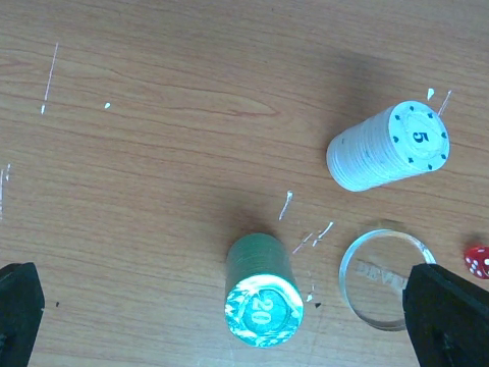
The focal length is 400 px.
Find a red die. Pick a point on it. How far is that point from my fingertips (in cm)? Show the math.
Where the fingertips would meet: pixel (223, 288), depth ≈ 9.5 cm
Red die: pixel (485, 262), depth ≈ 24.2 cm
Forward = object depth − fingertip depth = 24.2 − 9.5 = 14.7 cm
Right of the fingertips ≈ 16.2 cm
Down from the fingertips ≈ 3.8 cm
Straight-line distance = √(forward² + right² + down²) = √(14.7² + 16.2² + 3.8²) = 22.2 cm
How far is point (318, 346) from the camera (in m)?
0.248
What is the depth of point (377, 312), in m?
0.249
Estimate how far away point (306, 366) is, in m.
0.246
